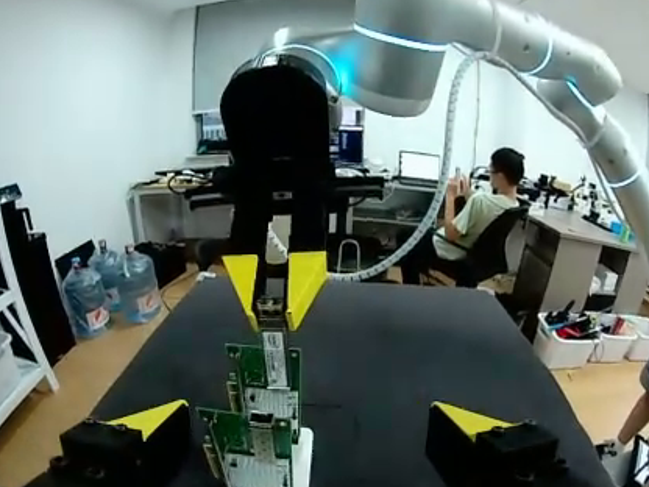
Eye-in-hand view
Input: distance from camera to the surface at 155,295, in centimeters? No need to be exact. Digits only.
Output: 188
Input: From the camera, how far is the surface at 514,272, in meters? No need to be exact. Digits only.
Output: 2.66
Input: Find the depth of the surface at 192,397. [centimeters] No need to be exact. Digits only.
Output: 37
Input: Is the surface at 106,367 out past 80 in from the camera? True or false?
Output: false
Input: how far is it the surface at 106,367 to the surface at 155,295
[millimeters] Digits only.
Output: 601
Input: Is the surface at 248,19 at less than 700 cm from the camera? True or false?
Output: true
